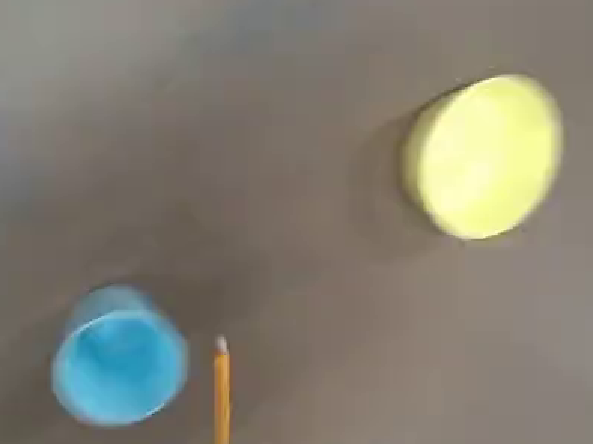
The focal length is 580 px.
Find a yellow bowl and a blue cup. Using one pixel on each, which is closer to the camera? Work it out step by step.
Yellow bowl: pixel (483, 148), depth ≈ 47.3 cm
Blue cup: pixel (119, 369), depth ≈ 42.2 cm
Compare the depths: 42.2 < 47.3
Closer: blue cup
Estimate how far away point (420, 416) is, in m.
0.559
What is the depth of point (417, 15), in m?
0.422
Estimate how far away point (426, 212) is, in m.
0.483
